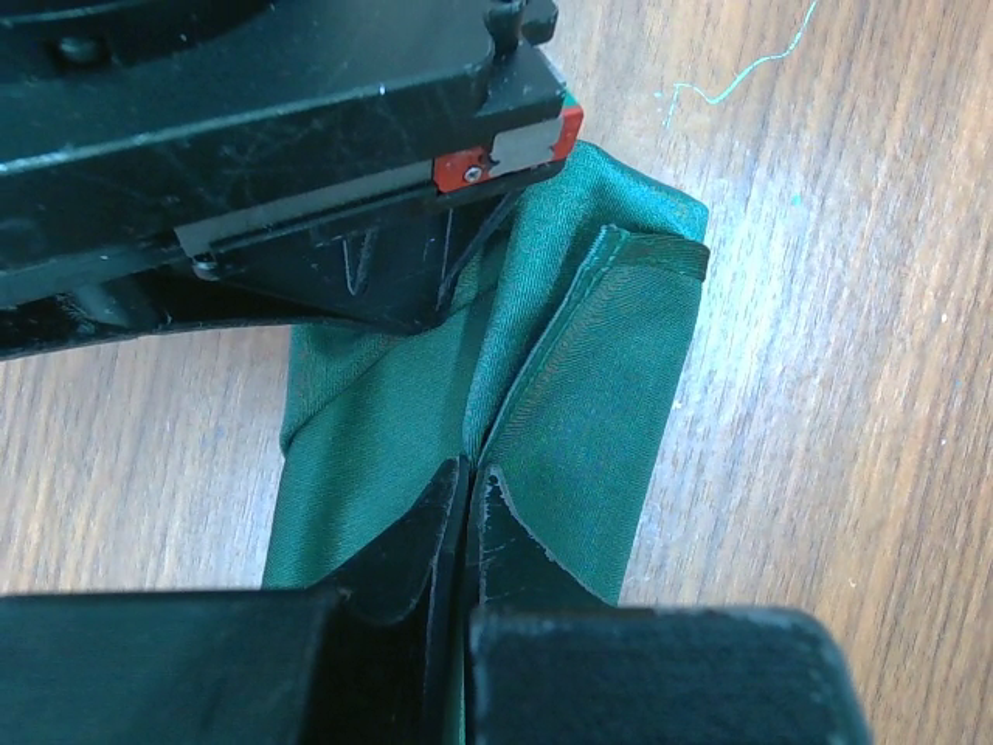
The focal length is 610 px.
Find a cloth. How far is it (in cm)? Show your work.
Pixel: (546, 379)
Edges: (292, 349), (673, 393)
Size in the image = sqrt((673 - 292)^2 + (393 - 349)^2) = 384 px
True size ≈ 10.2 cm
Distance = focal length * true size / size in the image = 610 * 10.2 / 384 = 16.2 cm
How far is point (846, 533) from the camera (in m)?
0.17
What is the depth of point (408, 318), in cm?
14.6
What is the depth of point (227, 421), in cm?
17.1
